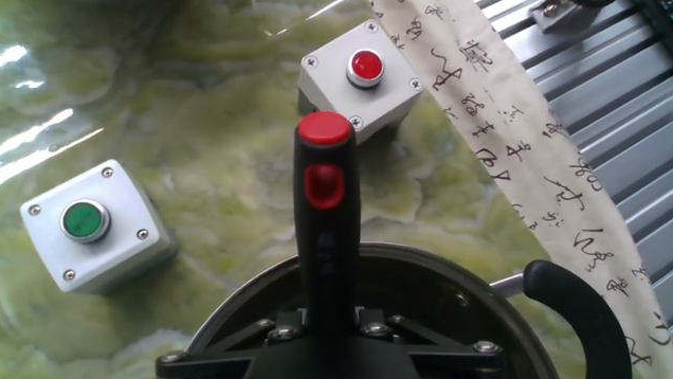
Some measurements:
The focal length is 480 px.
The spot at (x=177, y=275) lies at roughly 0.393 metres from the camera.
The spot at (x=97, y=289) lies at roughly 0.354 metres from the camera.
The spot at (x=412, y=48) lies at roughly 0.473 metres from the camera.
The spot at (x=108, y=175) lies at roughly 0.335 metres from the camera.
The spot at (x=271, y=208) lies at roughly 0.417 metres from the camera.
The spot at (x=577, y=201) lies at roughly 0.451 metres from the camera.
